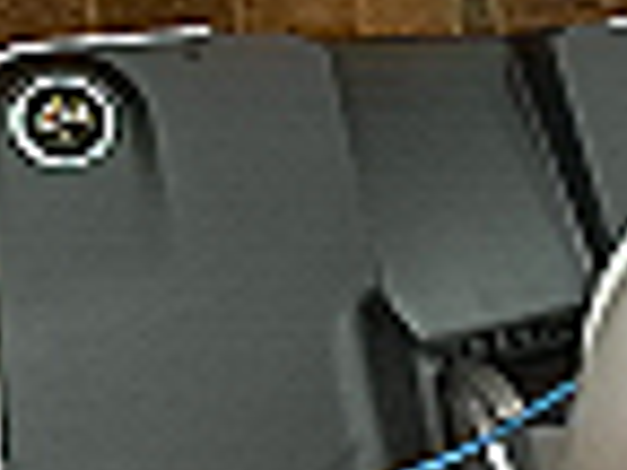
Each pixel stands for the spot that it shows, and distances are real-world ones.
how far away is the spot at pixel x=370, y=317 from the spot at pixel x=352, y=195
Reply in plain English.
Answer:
Roughly 7.9cm in a straight line.
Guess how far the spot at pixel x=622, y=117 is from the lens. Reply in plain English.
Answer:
That's 61.7cm.
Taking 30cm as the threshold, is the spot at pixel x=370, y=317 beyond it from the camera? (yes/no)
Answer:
yes
